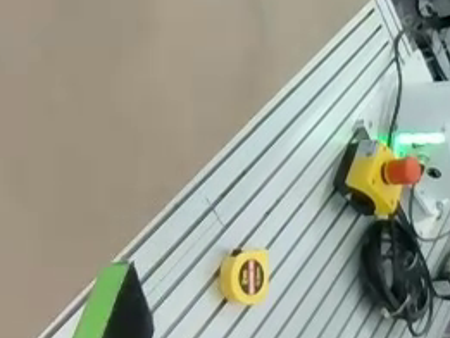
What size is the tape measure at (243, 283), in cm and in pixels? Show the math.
True size ≈ 5.9 cm
Opposite edges: (243, 250), (243, 304)
Size in pixels = 304 - 250 = 54 px
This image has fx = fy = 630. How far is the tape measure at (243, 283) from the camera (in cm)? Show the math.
Distance from the camera = focal length * true size / size in pixels = 630 * 5.9 / 54 = 68.8 cm
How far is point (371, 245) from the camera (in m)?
0.86
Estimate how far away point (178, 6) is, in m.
0.49
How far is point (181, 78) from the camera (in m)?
0.48
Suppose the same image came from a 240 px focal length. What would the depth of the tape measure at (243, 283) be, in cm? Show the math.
Distance from the camera = focal length * true size / size in pixels = 240 * 5.9 / 54 = 26.2 cm
